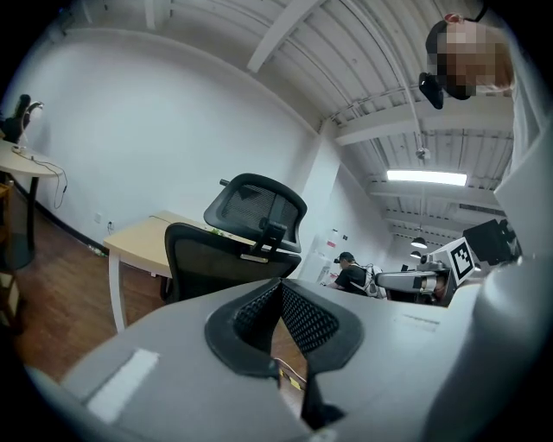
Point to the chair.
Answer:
(245, 243)

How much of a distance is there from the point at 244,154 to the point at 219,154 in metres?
0.288

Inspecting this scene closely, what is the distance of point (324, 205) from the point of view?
187.8 centimetres

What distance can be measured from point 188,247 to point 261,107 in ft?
5.841

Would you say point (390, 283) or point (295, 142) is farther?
point (295, 142)

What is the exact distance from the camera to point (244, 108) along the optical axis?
1.216 m

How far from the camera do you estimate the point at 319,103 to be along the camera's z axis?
1.512 m

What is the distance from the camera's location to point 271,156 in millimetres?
1527

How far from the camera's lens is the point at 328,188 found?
6.128 feet

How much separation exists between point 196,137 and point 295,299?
154.7cm

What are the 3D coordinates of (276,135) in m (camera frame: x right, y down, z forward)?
(-0.020, -1.061, 1.496)

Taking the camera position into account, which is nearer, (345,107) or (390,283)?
(390,283)

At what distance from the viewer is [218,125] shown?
1.136 m

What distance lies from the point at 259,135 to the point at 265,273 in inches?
60.72

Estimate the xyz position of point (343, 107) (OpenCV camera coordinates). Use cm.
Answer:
(94.8, -161.1, 141.6)

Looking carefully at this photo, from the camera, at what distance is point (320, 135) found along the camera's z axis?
1688mm

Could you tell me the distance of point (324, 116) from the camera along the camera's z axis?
5.659 feet

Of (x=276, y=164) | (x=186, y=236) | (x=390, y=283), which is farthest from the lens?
(x=276, y=164)
